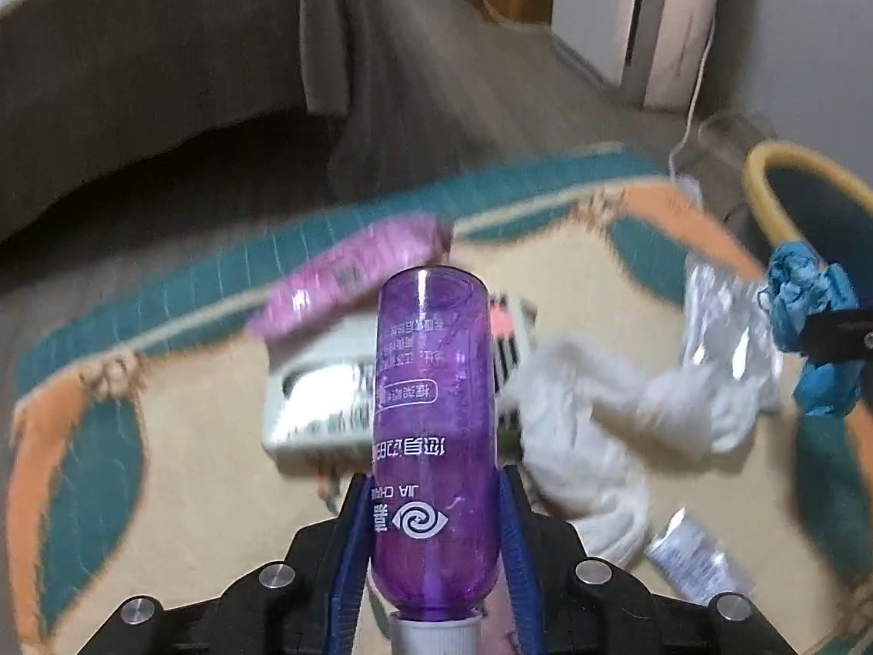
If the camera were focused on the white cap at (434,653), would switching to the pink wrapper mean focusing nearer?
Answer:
no
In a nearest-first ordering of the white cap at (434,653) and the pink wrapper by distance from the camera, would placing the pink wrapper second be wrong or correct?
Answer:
correct
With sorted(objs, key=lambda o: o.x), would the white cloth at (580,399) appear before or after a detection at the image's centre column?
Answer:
after
